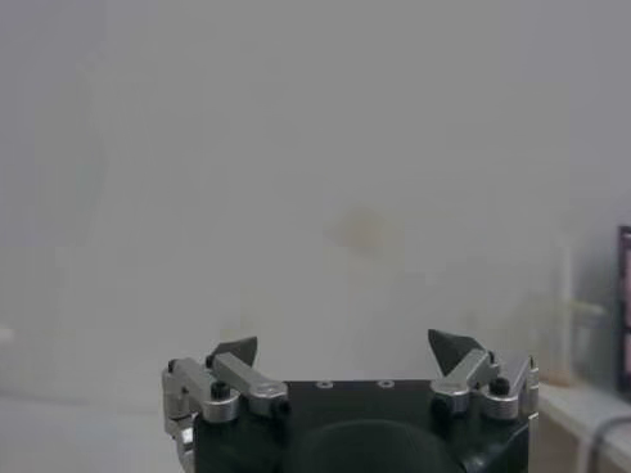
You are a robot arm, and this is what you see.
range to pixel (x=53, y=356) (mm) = 604
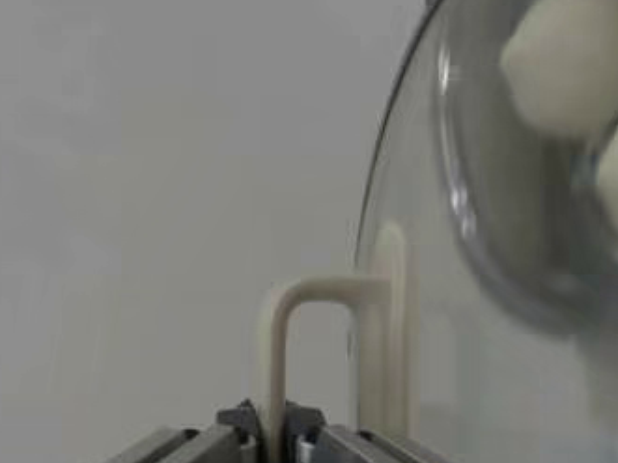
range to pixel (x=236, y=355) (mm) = 516
